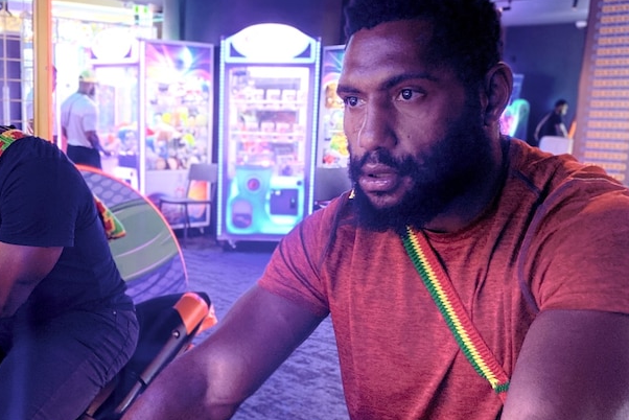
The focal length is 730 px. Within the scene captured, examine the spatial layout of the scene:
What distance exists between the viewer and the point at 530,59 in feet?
45.4

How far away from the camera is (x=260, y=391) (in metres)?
3.44

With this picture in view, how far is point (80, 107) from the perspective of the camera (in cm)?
657

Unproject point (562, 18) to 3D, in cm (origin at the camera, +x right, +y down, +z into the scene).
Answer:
(419, -323, 1283)

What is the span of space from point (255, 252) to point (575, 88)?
830 cm

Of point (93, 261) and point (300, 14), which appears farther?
point (300, 14)

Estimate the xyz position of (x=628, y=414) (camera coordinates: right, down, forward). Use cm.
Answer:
(38, 25, 89)

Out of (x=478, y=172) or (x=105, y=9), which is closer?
(x=478, y=172)

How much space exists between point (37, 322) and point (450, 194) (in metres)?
1.19

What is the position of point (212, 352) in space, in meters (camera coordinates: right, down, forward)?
(-0.18, 0.25, 1.24)

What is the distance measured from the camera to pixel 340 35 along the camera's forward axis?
736cm

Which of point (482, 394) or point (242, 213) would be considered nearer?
point (482, 394)

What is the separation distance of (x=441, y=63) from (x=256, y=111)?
5.93 metres

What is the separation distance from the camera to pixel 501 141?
125 cm

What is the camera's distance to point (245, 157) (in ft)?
23.1

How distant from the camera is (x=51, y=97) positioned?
2.49m

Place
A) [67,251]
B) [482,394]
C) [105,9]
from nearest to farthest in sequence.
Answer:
[482,394] → [67,251] → [105,9]

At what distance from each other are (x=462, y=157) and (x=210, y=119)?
6486 millimetres

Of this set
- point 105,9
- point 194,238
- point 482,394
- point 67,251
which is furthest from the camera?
point 105,9

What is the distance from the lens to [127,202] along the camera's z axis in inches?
134

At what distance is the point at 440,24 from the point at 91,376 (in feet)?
3.87

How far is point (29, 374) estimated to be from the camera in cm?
165

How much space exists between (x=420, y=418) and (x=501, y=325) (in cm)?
21
